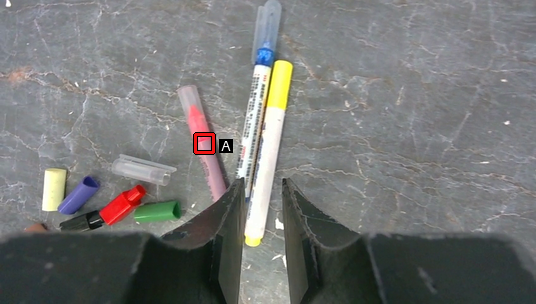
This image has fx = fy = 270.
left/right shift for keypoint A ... 0.040 m to the left
